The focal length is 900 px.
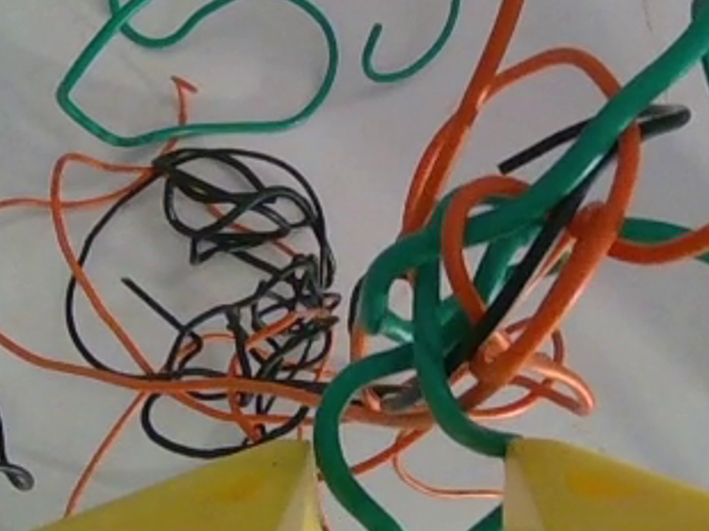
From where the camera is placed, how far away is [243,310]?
275mm

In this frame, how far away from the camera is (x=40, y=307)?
0.254 meters

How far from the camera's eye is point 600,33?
35.7 centimetres

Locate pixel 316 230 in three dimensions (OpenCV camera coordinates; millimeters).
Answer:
(-12, -12, 288)

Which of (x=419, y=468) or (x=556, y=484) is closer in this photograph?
(x=556, y=484)

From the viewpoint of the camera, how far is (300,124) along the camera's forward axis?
29.6cm

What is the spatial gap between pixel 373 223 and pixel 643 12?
165 millimetres

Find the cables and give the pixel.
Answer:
[442, 289]

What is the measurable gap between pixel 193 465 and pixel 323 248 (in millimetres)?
75

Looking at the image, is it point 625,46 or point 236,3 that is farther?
point 625,46

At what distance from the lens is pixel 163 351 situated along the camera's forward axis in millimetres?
264

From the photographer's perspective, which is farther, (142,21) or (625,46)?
(625,46)

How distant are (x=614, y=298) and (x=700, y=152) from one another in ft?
0.274

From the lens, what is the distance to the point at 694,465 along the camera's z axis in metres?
0.329

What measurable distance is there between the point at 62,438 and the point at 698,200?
25.3cm

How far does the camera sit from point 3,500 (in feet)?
0.794

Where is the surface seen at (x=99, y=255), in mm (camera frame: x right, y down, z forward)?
(-73, -3, 263)

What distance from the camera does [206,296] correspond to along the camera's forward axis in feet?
0.895
